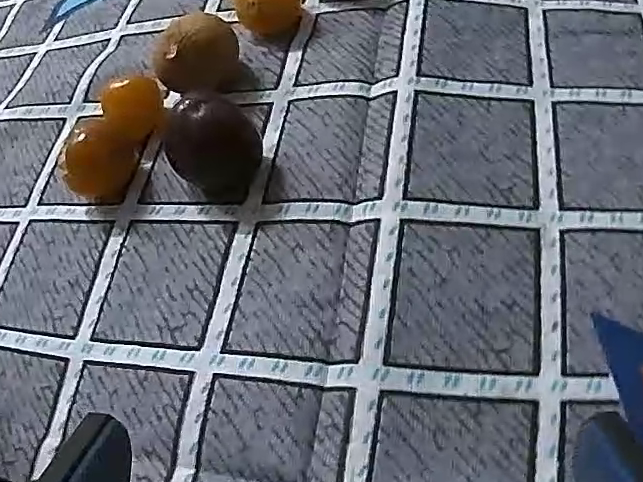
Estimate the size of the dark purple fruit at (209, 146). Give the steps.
True size ≈ 2.4 cm
Opposite edges: (190, 182), (234, 104)
Size in the image = √((234 - 190)² + (182 - 104)²) = 90 px
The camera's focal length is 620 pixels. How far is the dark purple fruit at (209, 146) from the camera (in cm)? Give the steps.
Depth = focal length × true size / size in the image = 620 × 2.4 / 90 = 16.5 cm
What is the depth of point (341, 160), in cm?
16.2
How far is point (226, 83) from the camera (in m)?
0.188
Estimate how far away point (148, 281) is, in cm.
15.5
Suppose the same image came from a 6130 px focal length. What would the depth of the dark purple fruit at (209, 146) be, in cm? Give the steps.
Depth = focal length × true size / size in the image = 6130 × 2.4 / 90 = 163.5 cm
